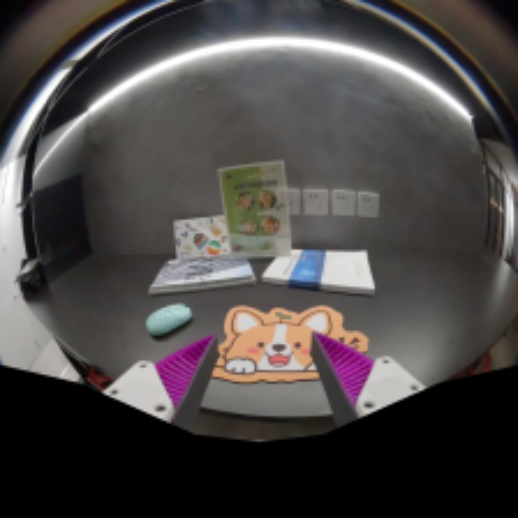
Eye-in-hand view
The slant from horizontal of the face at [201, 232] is 74°.
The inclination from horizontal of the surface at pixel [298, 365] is 0°.
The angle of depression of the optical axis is 22°.
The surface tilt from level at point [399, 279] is 0°.
